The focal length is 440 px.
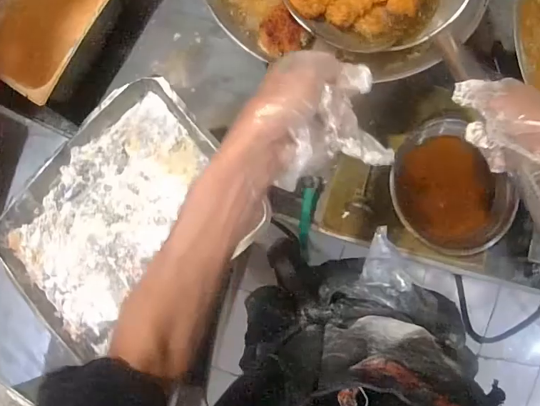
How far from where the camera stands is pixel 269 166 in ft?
1.10

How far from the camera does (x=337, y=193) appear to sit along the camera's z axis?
95.3 centimetres

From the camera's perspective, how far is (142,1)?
876 millimetres

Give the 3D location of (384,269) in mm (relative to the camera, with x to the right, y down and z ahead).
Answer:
(143, 85, 541)

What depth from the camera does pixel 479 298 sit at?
1429 mm

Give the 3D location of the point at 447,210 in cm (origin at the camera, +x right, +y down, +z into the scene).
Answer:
(33.1, 1.9, 78.2)

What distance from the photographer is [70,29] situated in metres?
0.79

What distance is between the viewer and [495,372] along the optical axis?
57.74 inches

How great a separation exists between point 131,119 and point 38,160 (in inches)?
6.38

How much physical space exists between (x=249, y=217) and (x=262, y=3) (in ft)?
1.33

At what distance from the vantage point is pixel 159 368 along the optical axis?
1.065 feet

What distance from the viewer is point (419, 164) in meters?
0.78

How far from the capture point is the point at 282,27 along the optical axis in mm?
603

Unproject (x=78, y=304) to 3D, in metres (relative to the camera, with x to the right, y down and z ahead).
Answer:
(-0.297, 0.158, 0.617)
